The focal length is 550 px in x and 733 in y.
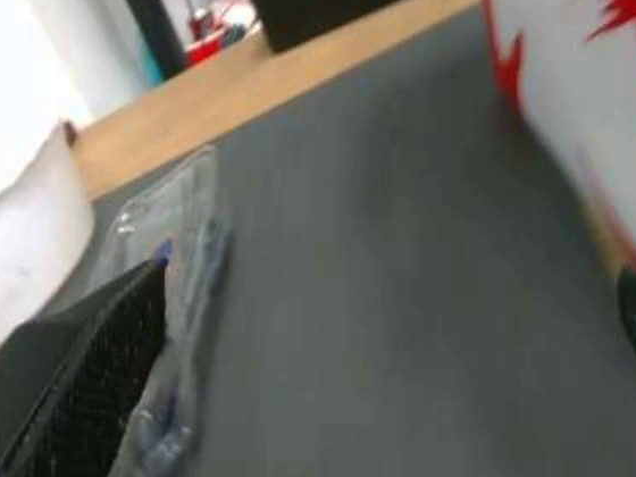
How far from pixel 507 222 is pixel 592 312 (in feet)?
0.24

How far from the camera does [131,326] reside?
0.349 feet

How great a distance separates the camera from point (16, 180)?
18.00 inches

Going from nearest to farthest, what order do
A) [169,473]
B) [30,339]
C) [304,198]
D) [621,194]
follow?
[30,339]
[621,194]
[169,473]
[304,198]

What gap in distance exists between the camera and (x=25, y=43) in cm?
75.8

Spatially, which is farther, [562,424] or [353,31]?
[353,31]

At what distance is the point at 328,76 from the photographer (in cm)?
54.3

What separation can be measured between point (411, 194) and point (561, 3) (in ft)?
0.57

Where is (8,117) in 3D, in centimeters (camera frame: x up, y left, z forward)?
(12.5, 42.7, 77.9)

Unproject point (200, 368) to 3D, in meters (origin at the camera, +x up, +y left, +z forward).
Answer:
(-0.061, 0.073, 0.343)

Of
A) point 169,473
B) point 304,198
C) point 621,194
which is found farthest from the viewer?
point 304,198

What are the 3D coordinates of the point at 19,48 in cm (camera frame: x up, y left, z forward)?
(18.9, 39.5, 74.9)

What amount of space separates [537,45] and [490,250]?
90 mm

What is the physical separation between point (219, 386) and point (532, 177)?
203 millimetres

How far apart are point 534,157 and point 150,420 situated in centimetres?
25.6

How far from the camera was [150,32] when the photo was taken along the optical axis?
917 millimetres

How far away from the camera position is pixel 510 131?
0.35 meters

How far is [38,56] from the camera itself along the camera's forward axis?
775 mm

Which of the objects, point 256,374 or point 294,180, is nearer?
point 256,374

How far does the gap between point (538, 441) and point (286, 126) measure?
1.153ft

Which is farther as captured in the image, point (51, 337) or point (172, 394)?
point (172, 394)

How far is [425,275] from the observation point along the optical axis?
0.30m

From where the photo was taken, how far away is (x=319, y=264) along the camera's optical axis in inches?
14.01
